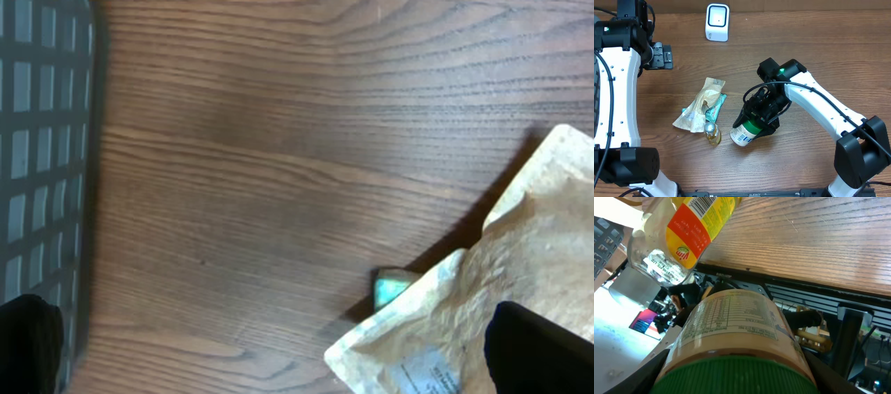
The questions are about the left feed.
The TCP must translate sideways to align with the pouch at (558, 287), by 15.1 centimetres right.
Along where the gripper points, the separation between its tips and the pouch at (558, 287) is 11.0 centimetres.
